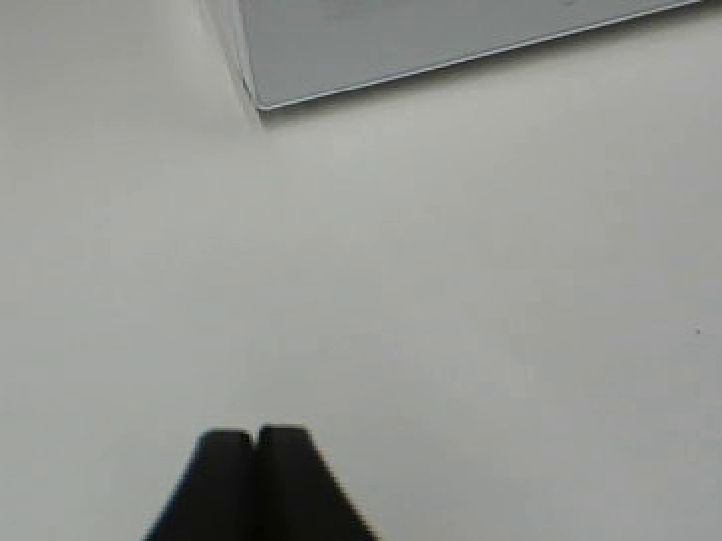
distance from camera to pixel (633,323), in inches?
17.5 in

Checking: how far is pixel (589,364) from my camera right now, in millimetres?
432 mm

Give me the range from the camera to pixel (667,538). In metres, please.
0.382 m

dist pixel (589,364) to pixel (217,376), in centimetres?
16.0 cm

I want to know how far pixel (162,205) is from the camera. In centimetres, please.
50.9 cm

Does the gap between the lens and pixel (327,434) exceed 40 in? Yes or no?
No

